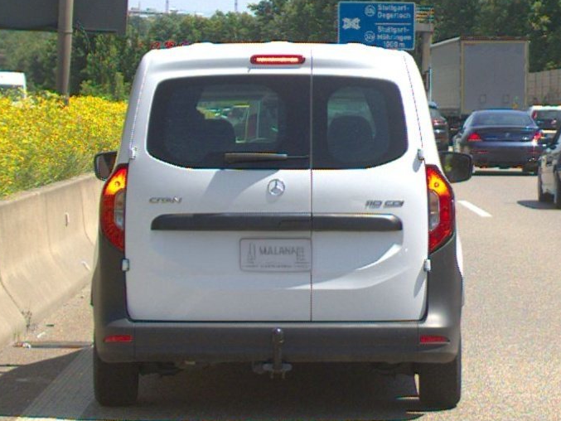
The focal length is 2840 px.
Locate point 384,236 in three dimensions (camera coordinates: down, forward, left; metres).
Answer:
(0.12, 12.97, -0.48)

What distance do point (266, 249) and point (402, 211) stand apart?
0.64 meters

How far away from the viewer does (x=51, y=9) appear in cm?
3488

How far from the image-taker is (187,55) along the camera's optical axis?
13.2 meters

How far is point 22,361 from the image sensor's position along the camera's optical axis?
16435 mm

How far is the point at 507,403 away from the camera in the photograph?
14.5 metres

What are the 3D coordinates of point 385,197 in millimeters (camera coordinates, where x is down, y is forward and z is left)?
(-58, 12963, -482)

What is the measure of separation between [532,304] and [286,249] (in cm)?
851

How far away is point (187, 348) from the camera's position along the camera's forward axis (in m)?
12.9

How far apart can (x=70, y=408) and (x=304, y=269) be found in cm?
182

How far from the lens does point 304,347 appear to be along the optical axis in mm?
12899

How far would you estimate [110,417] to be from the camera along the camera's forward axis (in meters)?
13.7

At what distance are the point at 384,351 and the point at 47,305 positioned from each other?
6100 mm

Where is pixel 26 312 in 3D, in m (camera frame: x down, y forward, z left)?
(0.62, 17.57, 1.56)

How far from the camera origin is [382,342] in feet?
42.1

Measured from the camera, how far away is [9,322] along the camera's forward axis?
16668mm
